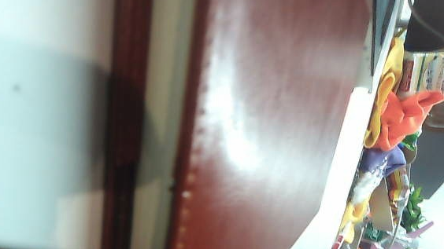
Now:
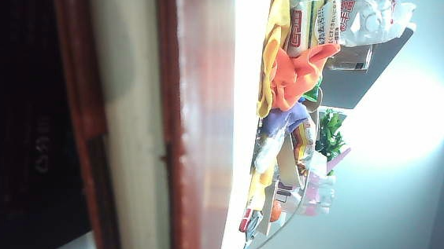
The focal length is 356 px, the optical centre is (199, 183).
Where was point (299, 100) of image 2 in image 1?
[399, 145]
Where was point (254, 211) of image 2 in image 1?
[344, 242]
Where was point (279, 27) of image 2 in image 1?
[393, 72]
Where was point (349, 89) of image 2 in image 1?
[431, 170]
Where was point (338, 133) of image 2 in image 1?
[418, 208]
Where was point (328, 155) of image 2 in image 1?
[407, 228]
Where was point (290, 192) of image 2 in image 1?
[375, 243]
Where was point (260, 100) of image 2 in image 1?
[369, 130]
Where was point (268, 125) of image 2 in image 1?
[368, 161]
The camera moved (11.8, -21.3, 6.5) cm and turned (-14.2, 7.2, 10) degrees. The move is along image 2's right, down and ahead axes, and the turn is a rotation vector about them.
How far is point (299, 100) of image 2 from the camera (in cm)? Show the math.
In image 1: (399, 145)
Lens distortion: small
Without the rotation = (399, 145) rotated by (14.2, -7.2, -10) degrees = (338, 25)
Shift in y = 25 - 100 = -75 px
Pixels from centre = 25 - 183 = -158 px
Depth = (focal length × move down - pixels from centre × move ahead) / shift = (356 × (-21.3) - (-158) × 6.5) / (-75) = (-7582.8 - (-1027)) / (-75) = -6555.8 / (-75) = 87.4 cm
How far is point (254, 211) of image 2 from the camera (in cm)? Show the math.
In image 1: (344, 242)
Lens distortion: small
Without the rotation = (344, 242) rotated by (14.2, -7.2, -10) degrees = (294, 132)
Shift in y = 132 - 211 = -79 px
Pixels from centre = 132 - 183 = -51 px
Depth = (focal length × move down - pixels from centre × move ahead) / shift = (356 × (-21.3) - (-51) × 6.5) / (-79) = (-7582.8 - (-331.5)) / (-79) = -7251.3 / (-79) = 91.8 cm
